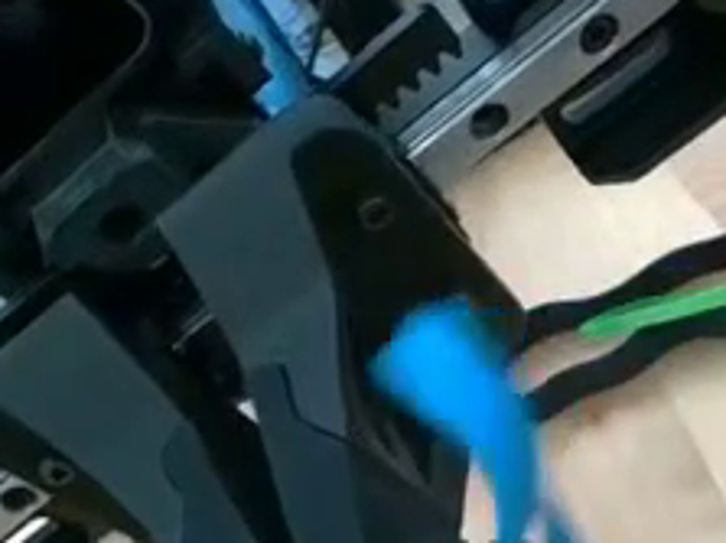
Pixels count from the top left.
Could you estimate how far point (271, 450) is from the camera in millimetres? Answer in JSON.
=> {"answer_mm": 133}
i need the depth for point (424, 56)
Give it in millimetres. Answer in JSON.
=> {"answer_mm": 163}
What is the depth separation between point (301, 362) and point (366, 82), the farther of the two in millimetres? Answer in JSON.
=> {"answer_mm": 25}
